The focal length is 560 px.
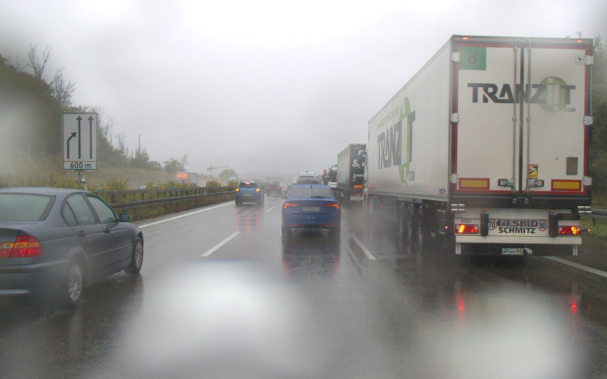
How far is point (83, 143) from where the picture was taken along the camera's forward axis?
20501 millimetres

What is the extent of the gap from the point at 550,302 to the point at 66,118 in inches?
710

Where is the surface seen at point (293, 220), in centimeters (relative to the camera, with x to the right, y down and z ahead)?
(-28, 82, 1578)

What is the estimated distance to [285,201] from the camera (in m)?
16.4

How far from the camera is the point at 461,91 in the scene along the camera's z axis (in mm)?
9976

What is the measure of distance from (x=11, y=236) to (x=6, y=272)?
1.13 feet

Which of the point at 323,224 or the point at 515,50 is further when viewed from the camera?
the point at 323,224

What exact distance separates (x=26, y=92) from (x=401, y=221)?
50.4 feet

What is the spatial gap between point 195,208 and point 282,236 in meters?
19.0

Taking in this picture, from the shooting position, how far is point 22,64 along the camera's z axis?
64.1 feet

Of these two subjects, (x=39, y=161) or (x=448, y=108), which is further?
(x=39, y=161)

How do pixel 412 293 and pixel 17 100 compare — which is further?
pixel 17 100

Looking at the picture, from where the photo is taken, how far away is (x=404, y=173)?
33.3 ft

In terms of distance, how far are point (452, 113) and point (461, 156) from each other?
0.75 metres

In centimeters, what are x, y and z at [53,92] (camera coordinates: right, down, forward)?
(-880, -327, 2009)

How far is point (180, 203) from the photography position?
3259 cm

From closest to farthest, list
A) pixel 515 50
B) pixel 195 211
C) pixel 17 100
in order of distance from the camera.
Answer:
1. pixel 515 50
2. pixel 17 100
3. pixel 195 211

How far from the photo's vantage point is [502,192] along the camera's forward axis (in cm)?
994

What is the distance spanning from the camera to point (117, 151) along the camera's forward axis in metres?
20.8

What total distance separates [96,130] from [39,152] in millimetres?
2042

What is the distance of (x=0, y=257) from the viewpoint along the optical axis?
5.68 metres

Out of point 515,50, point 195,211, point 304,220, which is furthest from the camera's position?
point 195,211

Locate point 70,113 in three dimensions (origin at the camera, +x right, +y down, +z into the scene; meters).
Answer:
(-8.33, -2.59, 20.42)
